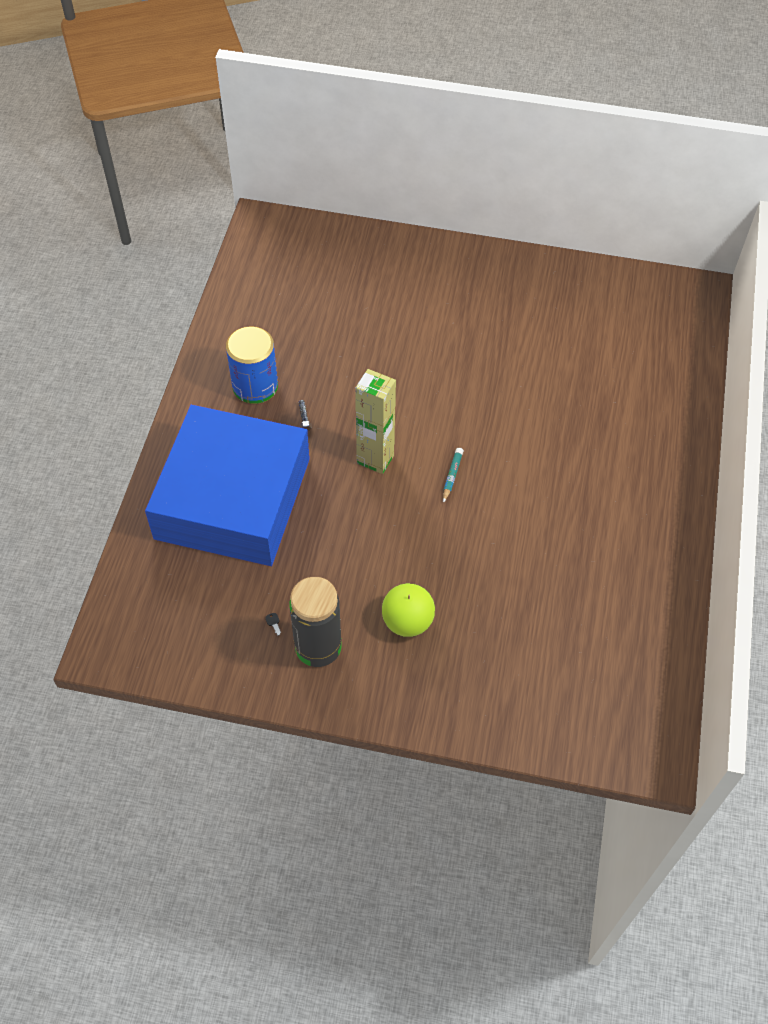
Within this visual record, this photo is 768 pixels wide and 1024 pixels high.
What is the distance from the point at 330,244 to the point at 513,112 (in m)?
0.404

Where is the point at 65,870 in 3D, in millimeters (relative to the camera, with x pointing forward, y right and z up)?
(2434, -650, -732)

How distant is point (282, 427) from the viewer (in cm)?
179.6

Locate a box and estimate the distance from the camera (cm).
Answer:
(229, 485), 174.0 cm

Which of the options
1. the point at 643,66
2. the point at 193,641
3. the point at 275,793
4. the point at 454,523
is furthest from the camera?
the point at 643,66

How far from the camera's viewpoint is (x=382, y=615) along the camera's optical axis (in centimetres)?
168.5

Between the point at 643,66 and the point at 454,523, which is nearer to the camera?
the point at 454,523

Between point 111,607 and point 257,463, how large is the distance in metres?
0.297

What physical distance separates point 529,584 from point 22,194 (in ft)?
7.782

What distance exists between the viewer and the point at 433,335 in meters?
2.000

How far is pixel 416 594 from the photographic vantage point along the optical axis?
5.451 feet

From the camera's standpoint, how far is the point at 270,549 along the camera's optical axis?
1.725m

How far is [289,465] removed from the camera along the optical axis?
175.9 centimetres

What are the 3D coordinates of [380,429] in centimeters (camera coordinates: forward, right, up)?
(175.3, -0.5, 12.1)

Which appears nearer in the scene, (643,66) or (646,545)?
(646,545)

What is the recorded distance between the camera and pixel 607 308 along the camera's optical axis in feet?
6.677

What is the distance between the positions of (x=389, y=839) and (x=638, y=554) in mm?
999

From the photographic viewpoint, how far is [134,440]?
3007 mm
